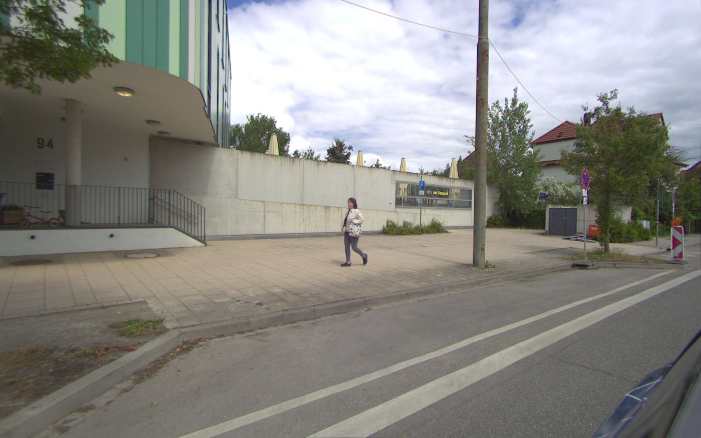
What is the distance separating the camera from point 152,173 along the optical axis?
12707 millimetres

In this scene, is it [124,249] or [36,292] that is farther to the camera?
[124,249]

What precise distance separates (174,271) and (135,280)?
89 cm

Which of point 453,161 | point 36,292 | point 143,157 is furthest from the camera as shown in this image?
point 453,161

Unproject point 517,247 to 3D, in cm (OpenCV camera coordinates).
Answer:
(665, 121, 1402)

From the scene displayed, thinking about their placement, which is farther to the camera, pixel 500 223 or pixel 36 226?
pixel 500 223

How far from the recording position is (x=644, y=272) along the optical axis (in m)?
9.94

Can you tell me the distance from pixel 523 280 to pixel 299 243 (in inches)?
261

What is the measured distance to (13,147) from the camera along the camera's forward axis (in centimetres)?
1041

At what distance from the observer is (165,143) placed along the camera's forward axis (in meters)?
13.0

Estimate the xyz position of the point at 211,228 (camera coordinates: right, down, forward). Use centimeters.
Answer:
(-461, 46, 1248)

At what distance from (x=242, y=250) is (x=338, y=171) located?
909 centimetres

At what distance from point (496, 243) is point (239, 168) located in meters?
11.1

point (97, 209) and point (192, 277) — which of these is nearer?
point (192, 277)

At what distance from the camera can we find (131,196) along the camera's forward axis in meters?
12.3

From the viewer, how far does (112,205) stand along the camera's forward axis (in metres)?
11.9

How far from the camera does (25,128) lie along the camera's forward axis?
1057 centimetres

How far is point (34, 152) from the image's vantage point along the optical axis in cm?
1069

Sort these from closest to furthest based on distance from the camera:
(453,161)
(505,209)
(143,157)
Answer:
(143,157) < (505,209) < (453,161)

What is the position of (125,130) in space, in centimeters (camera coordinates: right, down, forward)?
(-740, -274, 1219)

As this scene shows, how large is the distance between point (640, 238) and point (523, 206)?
25.2ft

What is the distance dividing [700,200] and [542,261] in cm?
3056

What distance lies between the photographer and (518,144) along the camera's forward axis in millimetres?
26433
